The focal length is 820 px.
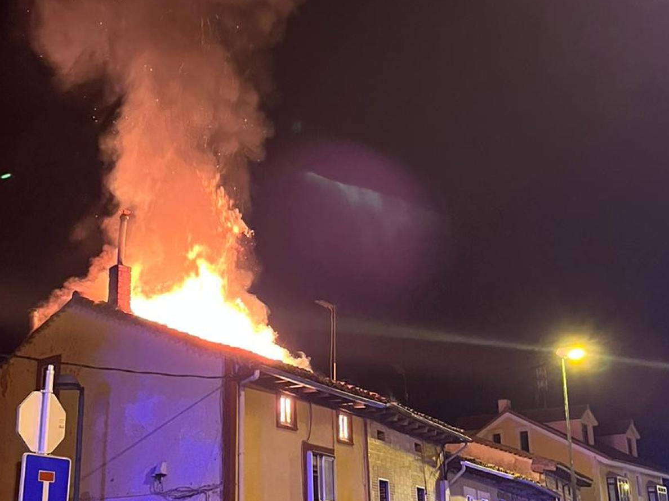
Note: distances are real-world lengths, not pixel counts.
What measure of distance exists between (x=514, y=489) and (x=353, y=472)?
13.9 meters

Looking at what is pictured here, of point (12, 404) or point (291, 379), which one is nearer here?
point (291, 379)

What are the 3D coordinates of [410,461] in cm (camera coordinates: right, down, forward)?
(227, 633, 2468)

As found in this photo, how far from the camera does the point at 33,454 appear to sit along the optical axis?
25.7ft

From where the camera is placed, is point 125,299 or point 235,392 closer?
point 235,392

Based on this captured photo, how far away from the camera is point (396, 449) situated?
24.0 m

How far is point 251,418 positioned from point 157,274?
966 centimetres

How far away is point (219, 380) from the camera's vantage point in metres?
18.2

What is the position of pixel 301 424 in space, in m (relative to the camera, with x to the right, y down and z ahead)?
(-0.80, 4.21, 19.86)

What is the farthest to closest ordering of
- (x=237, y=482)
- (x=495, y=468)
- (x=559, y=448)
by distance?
(x=559, y=448), (x=495, y=468), (x=237, y=482)

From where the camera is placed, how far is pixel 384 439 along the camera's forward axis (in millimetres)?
23411

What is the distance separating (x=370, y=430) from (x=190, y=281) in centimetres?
778

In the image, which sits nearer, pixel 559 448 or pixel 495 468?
pixel 495 468

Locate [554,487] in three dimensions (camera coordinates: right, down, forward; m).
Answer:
(10.56, 11.46, 40.19)

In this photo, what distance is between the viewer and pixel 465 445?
91.2ft

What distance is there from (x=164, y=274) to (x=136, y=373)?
750 cm

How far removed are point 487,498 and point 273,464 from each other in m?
14.2

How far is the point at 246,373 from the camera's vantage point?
1797cm

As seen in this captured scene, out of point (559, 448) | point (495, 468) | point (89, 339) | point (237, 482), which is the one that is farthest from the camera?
point (559, 448)

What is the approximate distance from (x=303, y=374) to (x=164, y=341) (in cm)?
339

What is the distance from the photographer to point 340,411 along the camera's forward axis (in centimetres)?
2145

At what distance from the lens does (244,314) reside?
26.2m

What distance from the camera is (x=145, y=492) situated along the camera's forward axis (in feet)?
60.2
